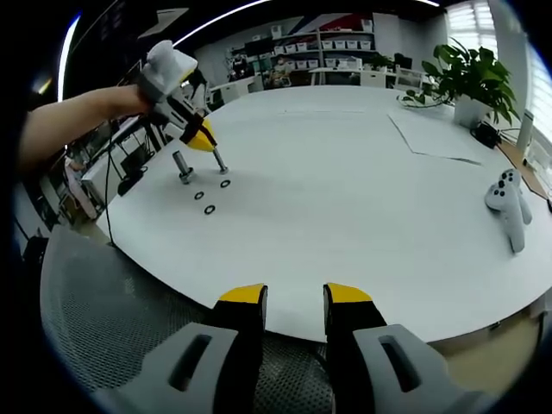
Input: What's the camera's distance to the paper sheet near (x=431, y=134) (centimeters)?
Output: Around 33.2cm
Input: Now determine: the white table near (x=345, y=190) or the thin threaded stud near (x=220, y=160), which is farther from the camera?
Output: The thin threaded stud
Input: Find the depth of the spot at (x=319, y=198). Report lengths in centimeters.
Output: Around 24.0cm
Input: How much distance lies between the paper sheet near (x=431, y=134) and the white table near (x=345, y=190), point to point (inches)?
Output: Around 13.6in
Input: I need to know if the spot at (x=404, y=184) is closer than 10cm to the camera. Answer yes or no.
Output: No
